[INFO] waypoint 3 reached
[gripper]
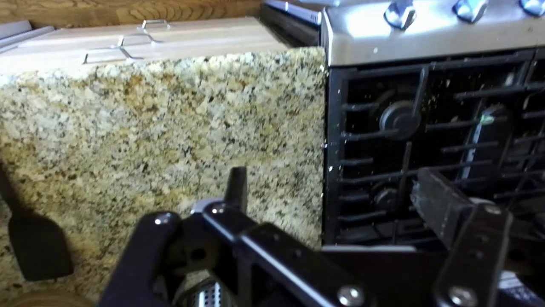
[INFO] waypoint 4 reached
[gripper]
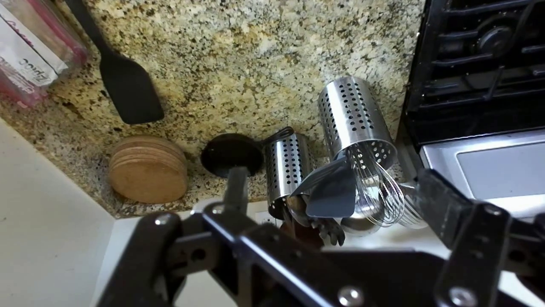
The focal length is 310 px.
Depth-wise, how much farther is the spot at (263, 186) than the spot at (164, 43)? 24.6 centimetres
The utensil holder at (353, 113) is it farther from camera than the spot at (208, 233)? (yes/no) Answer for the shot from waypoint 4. Yes
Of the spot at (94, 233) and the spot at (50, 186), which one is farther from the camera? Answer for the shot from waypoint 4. The spot at (94, 233)
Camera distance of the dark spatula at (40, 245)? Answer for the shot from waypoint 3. 59.8 centimetres
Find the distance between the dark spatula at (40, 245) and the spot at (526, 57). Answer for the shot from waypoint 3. 98.6 centimetres
